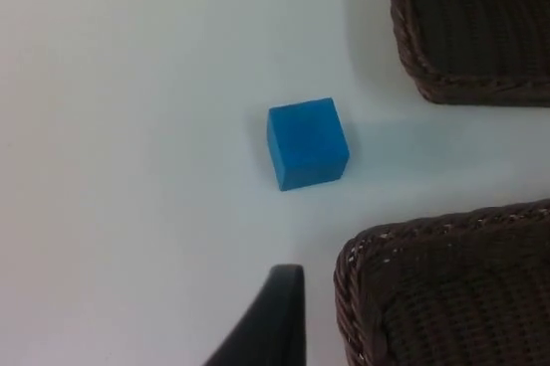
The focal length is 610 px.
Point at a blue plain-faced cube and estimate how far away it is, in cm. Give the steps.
Position in the image: (306, 143)
Endpoints: (299, 103), (316, 184)
Size in the image = sqrt((316 - 299)^2 + (184 - 103)^2) = 83 px
Actual size ≈ 6.5 cm
Distance = focal length * actual size / size in the image = 610 * 6.5 / 83 = 47.8 cm
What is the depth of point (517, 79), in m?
0.46
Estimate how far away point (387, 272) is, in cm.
42.2
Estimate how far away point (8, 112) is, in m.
0.47
